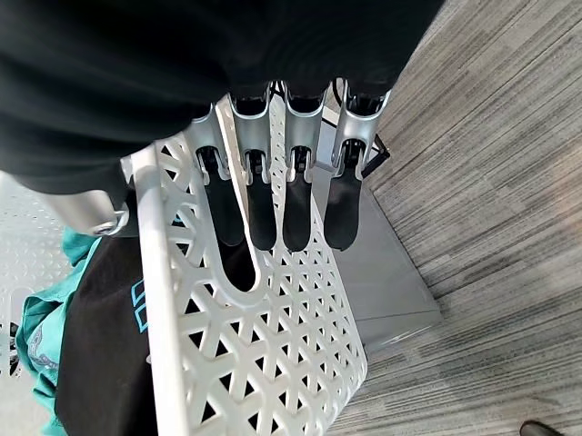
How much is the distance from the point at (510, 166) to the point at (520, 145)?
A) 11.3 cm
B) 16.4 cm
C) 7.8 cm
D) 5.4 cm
D
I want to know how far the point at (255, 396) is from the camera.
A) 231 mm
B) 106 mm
B
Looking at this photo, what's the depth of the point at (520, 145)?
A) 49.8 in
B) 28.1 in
B
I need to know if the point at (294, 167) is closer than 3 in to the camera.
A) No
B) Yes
A
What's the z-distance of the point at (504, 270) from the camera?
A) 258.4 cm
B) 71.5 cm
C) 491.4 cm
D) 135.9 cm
B
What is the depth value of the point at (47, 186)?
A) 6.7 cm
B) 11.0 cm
A
